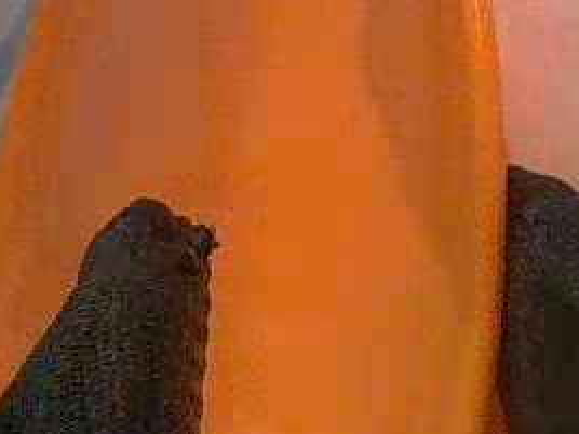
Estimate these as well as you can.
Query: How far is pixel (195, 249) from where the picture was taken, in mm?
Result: 92
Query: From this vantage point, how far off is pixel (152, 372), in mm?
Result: 72
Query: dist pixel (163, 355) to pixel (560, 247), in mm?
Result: 39
